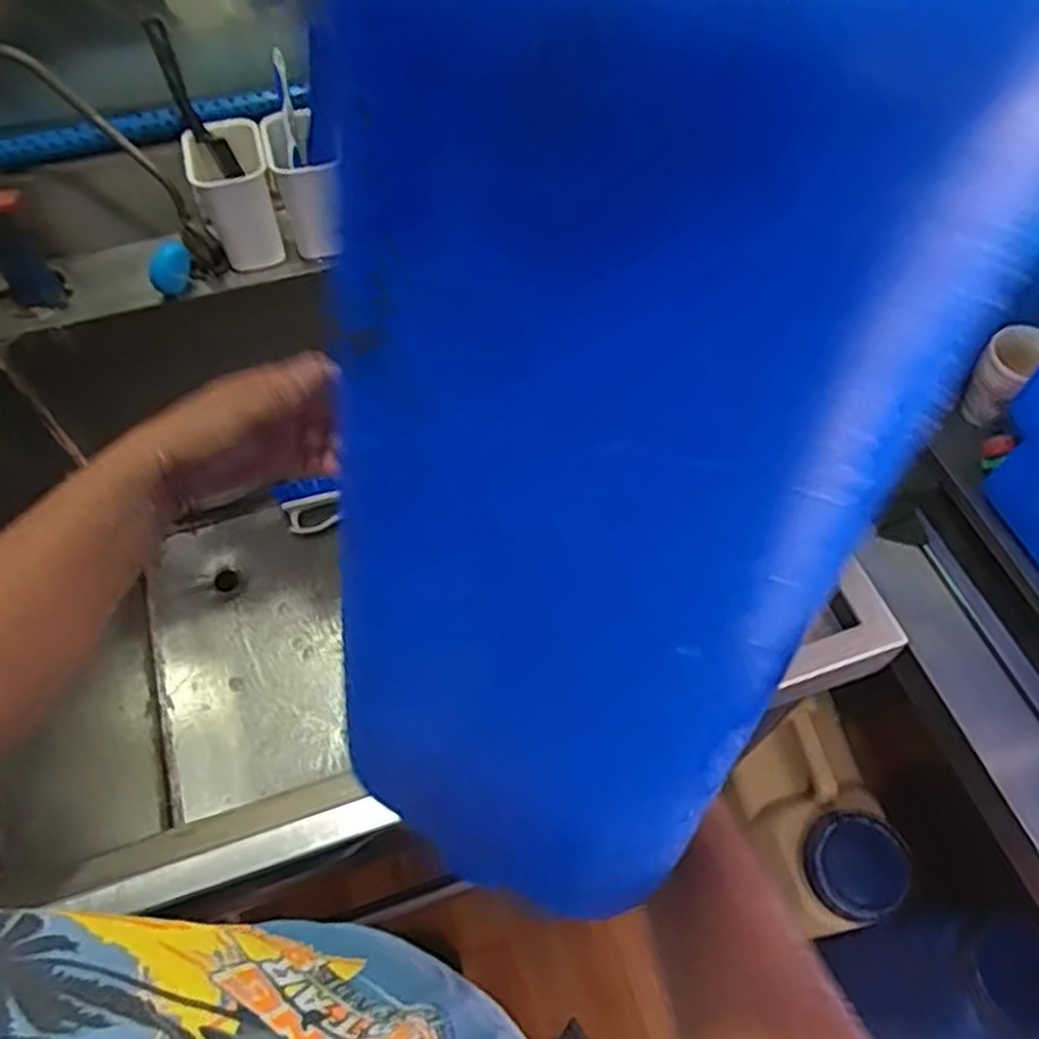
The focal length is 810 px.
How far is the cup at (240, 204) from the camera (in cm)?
78.7
